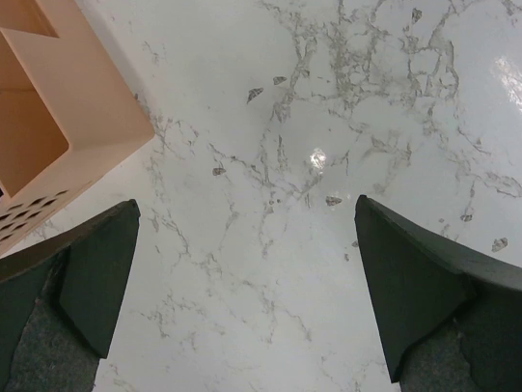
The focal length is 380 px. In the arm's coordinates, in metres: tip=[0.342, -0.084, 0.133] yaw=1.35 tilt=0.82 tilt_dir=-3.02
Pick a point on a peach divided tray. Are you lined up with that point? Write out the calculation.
Peach divided tray: at (33, 48)
Going straight down, the gripper lands at: (305, 169)
Offset right in the image: about -0.149 m
Offset up in the image: about 0.077 m
Image right, in the arm's axes = (cos(yaw), sin(yaw)) = (cos(1.35), sin(1.35)) = (0.219, 0.976)
Image up, in the arm's axes = (-sin(yaw), cos(yaw)) = (-0.976, 0.219)
Move = offset right * image right + offset up * image up = -0.149 * (0.219, 0.976) + 0.077 * (-0.976, 0.219) = (-0.108, -0.129) m
Target = tip + move = (0.342, -0.084) + (-0.108, -0.129) = (0.234, -0.213) m
Distance to move = sqrt((-0.108)^2 + (-0.129)^2) = 0.168 m
Lined up (within 0.02 m)? 0.168 >= 0.02, so no
